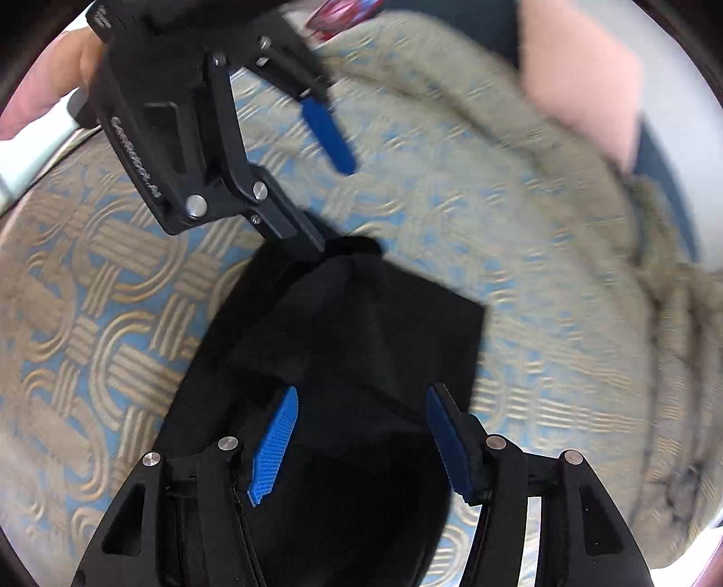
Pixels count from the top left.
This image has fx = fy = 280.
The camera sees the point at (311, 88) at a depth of 0.12 m.
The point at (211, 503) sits 0.05 m from the camera.
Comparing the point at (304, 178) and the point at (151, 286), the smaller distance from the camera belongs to the point at (151, 286).
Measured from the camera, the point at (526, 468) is 0.06 m away.
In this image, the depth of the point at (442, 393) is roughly 0.11 m.
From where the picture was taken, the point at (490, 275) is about 0.22 m away.
